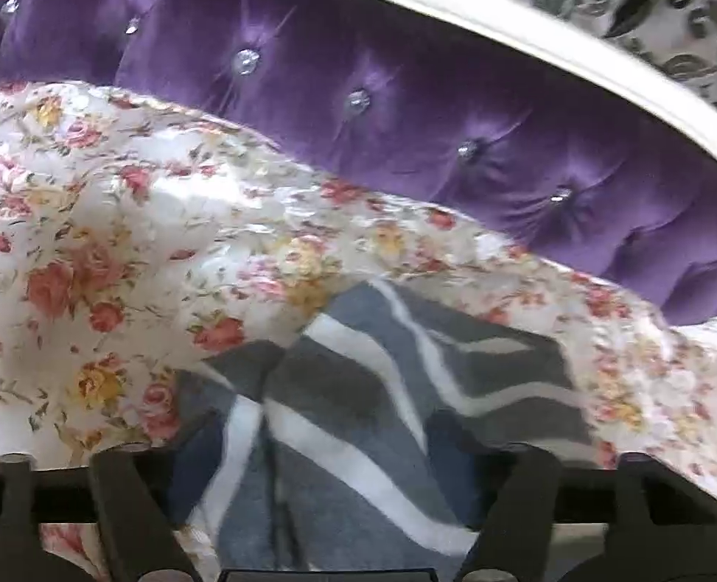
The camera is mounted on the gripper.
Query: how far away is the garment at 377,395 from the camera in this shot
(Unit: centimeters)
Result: 22.8 centimeters.
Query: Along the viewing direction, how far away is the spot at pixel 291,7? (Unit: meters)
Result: 0.360 meters.
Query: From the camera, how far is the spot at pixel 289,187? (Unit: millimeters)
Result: 355 millimeters.
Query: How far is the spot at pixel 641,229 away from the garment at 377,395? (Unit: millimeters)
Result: 361 millimeters.
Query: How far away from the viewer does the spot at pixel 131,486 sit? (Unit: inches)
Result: 3.2 inches.
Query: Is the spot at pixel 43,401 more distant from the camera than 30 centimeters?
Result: No.
